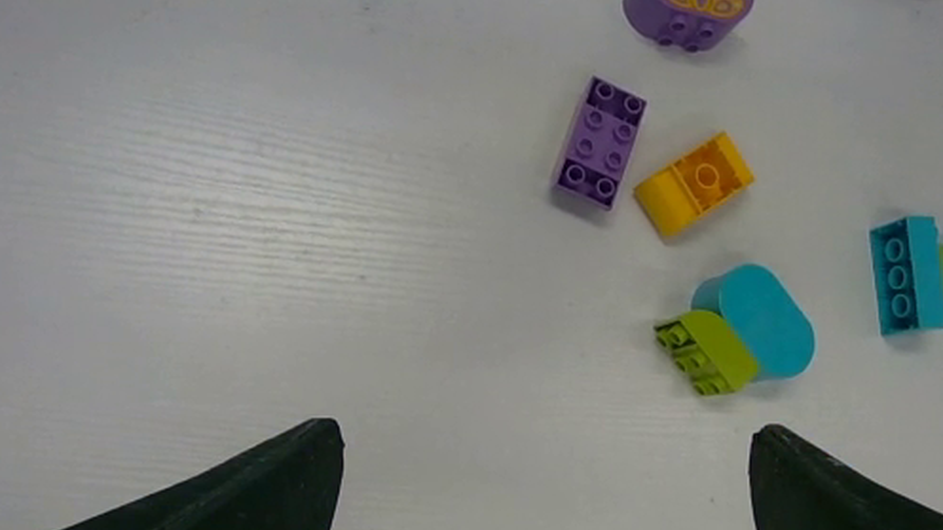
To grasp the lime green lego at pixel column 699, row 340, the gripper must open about 1.7 inches.
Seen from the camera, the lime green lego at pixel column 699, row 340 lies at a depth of 14.0 inches.
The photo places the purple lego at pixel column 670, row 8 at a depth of 14.8 inches.
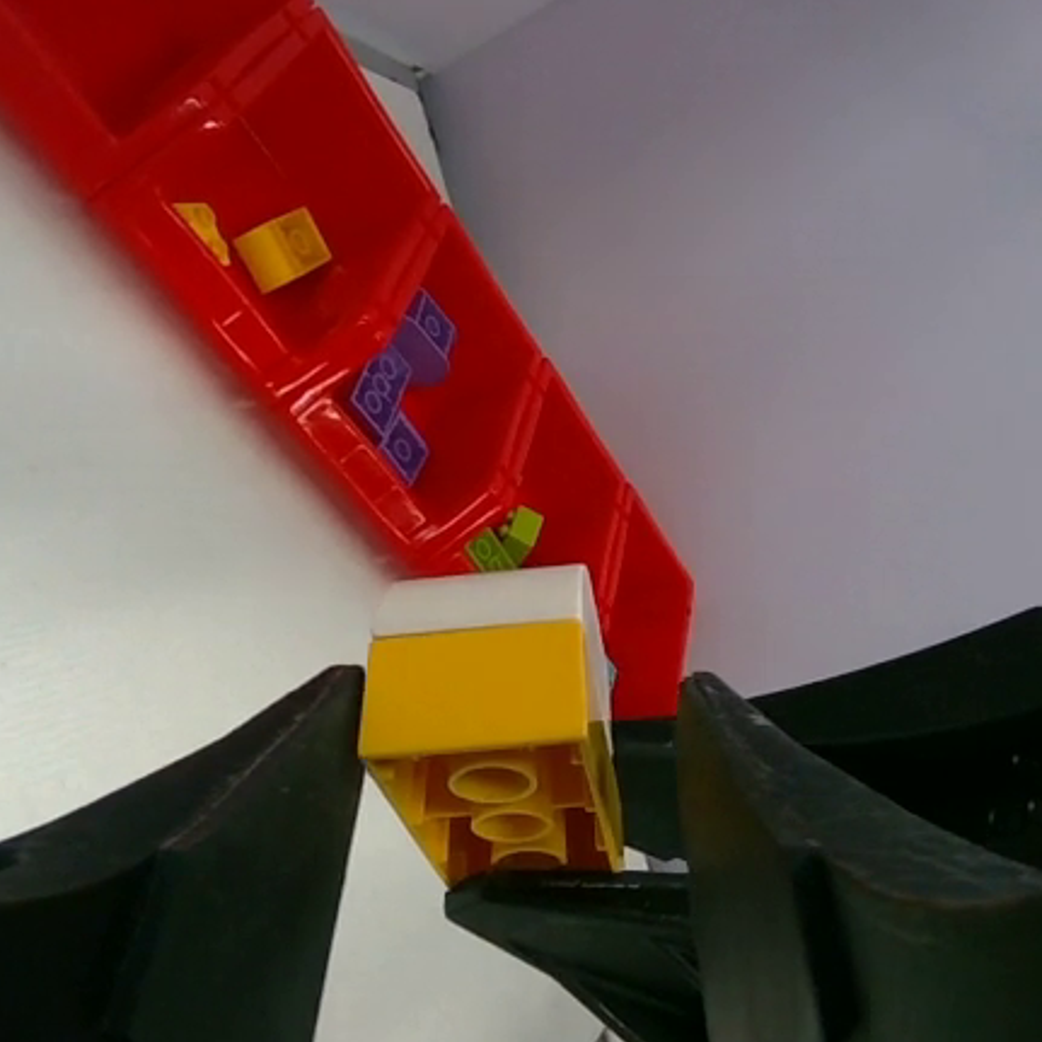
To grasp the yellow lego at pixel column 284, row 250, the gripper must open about 1.3 inches.
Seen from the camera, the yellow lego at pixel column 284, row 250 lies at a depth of 19.9 inches.
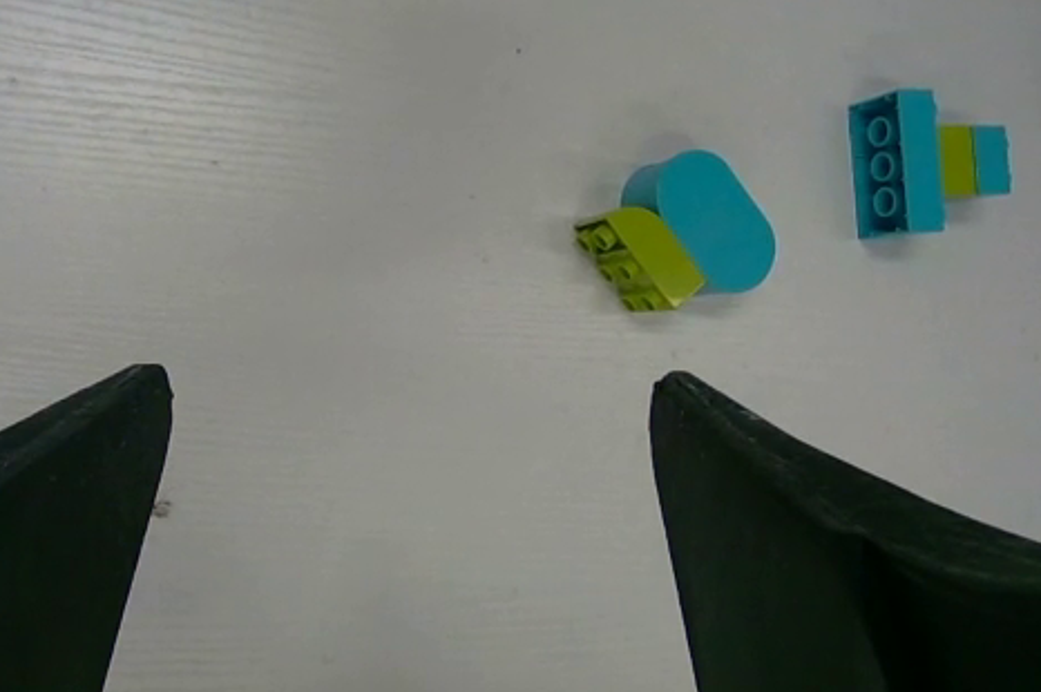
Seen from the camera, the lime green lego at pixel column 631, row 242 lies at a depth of 13.3 inches.
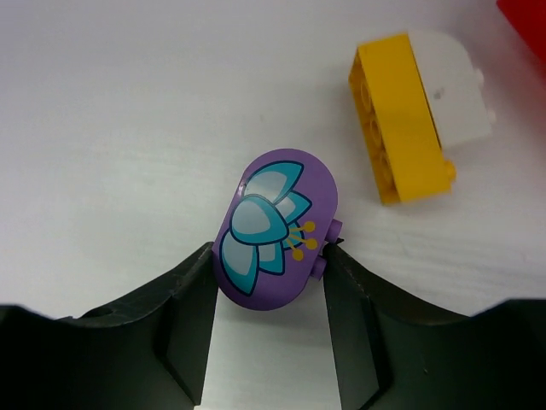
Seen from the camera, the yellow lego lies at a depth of 4.9 inches.
